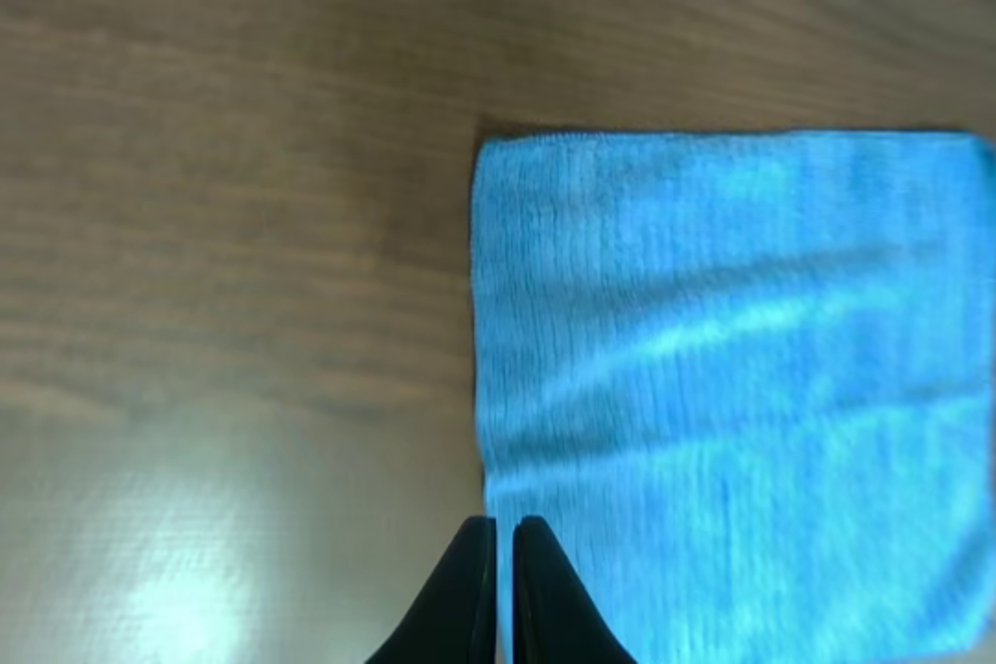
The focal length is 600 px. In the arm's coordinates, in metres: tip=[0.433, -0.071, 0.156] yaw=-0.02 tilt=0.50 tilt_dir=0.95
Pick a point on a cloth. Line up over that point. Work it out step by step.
Cloth: pixel (736, 284)
Where the gripper would land: (381, 393)
Gap right in the picture ≈ 0.175 m
Gap up in the picture ≈ 0.051 m
Picture right, in the arm's axes = (cos(yaw), sin(yaw)) = (cos(-0.02), sin(-0.02)) = (1.000, -0.020)
Picture up, in the arm's axes = (-sin(yaw), cos(yaw)) = (0.020, 1.000)
Move = gap right × picture right + gap up × picture up = 0.175 × (1.000, -0.020) + 0.051 × (0.020, 1.000) = (0.176, 0.048) m
Target = tip + move = (0.433, -0.071) + (0.176, 0.048) = (0.609, -0.023) m
Length of the move = √(0.176² + 0.048²) = 0.182 m
Lined up already (within 0.02 m)? 0.182 ≥ 0.02, so no
